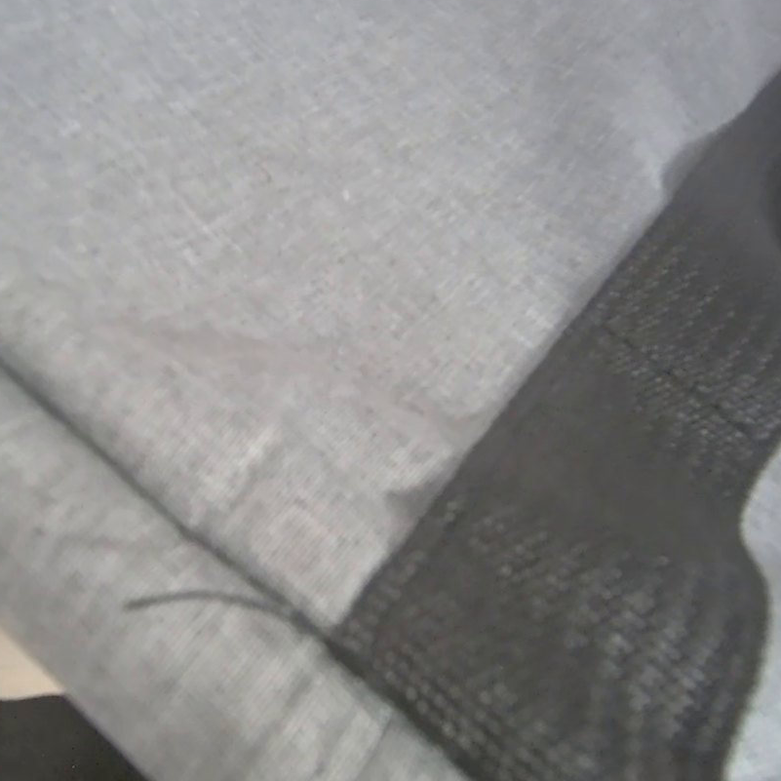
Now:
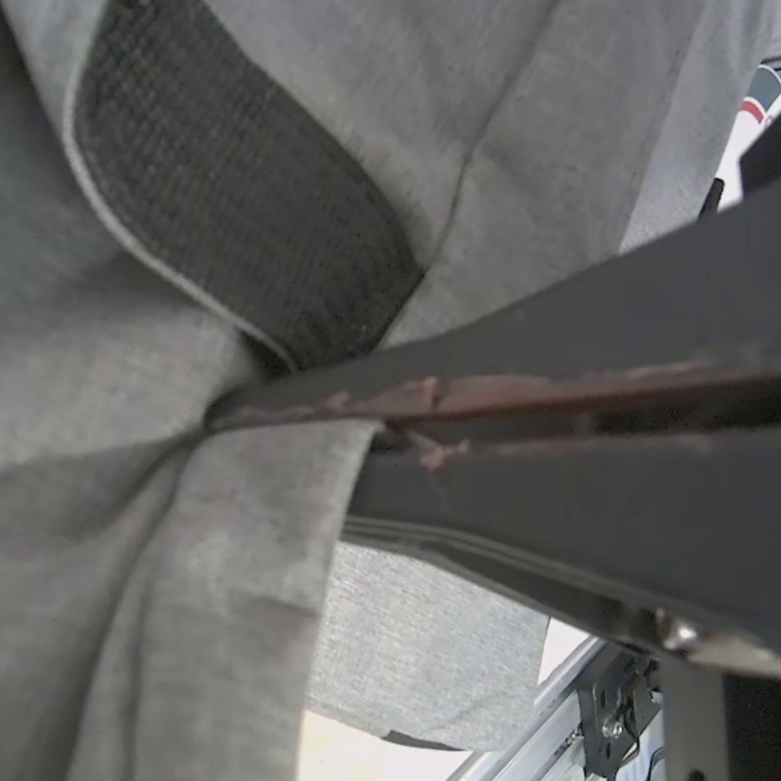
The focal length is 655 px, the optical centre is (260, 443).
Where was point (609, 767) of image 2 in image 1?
out of view
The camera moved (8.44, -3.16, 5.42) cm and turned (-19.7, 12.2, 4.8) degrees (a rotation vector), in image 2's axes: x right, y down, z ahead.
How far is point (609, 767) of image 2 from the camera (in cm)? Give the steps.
Same point in image 1: out of view, so can't triangulate
Estimated depth ≈ 38.5 cm
